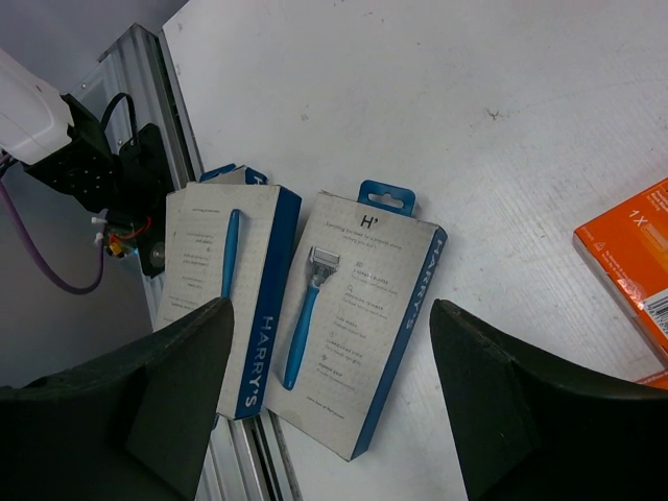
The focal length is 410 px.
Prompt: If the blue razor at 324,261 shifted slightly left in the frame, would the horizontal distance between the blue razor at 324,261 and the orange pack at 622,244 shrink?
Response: No.

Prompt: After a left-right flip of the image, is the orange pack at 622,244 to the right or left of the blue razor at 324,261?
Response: Left.

